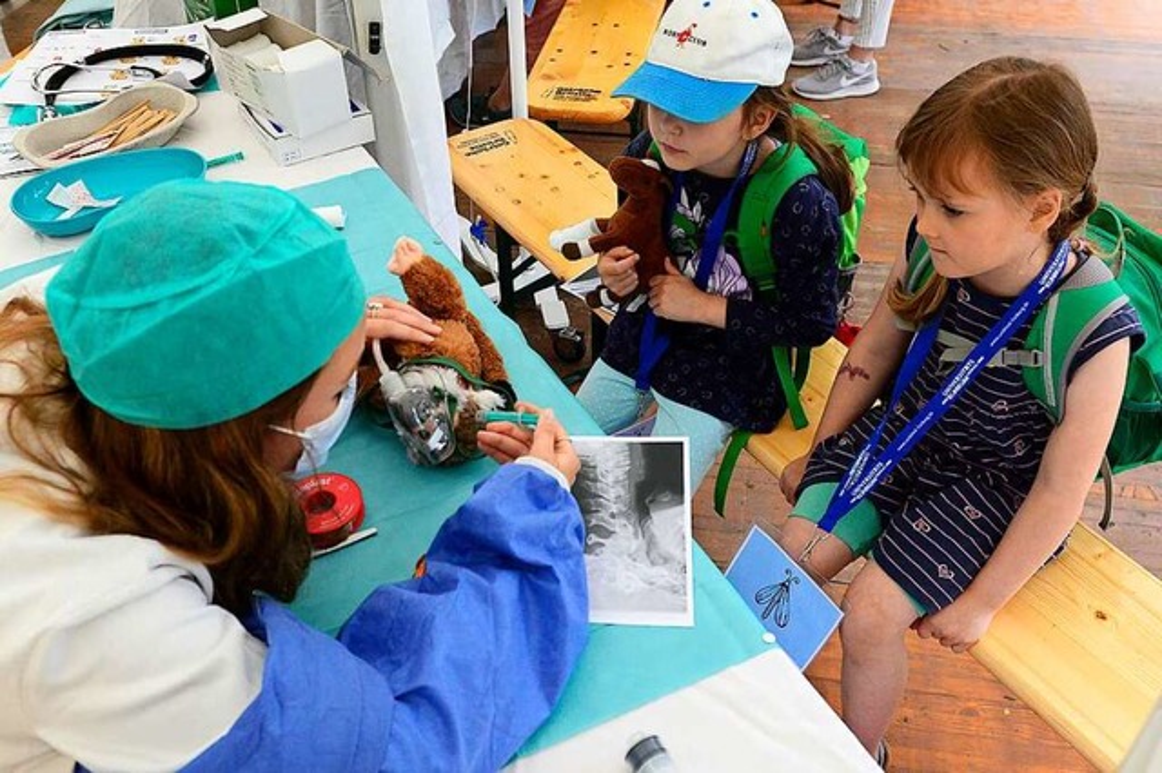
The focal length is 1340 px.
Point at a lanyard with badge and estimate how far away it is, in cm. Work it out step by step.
Pixel: (941, 400)
Opposite edges: (799, 559), (1068, 240)
Apparent size = sqrt((1068 - 799)^2 + (559 - 240)^2) = 417 px
Real size ≈ 43.0 cm
Depth = focal length * real size / apparent size = 1340 * 43.0 / 417 = 138.2 cm
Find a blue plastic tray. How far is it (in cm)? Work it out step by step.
Pixel: (102, 185)
Opposite edges: (15, 213), (200, 155)
Apparent size = sqrt((200 - 15)^2 + (213 - 155)^2) = 194 px
Real size ≈ 24.3 cm
Depth = focal length * real size / apparent size = 1340 * 24.3 / 194 = 167.8 cm
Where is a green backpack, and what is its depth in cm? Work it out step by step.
Pixel: (765, 265)
Opposite edges: (721, 512), (819, 117)
Apparent size = sqrt((819 - 721)^2 + (512 - 117)^2) = 407 px
Real size ≈ 45.4 cm
Depth = focal length * real size / apparent size = 1340 * 45.4 / 407 = 149.5 cm
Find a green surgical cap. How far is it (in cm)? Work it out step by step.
Pixel: (204, 302)
Opposite edges: (59, 338), (353, 265)
Apparent size = sqrt((353 - 59)^2 + (338 - 265)^2) = 303 px
Real size ≈ 21.6 cm
Depth = focal length * real size / apparent size = 1340 * 21.6 / 303 = 95.5 cm
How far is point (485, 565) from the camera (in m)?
1.125
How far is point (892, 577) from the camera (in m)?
1.421
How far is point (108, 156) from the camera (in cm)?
168.5
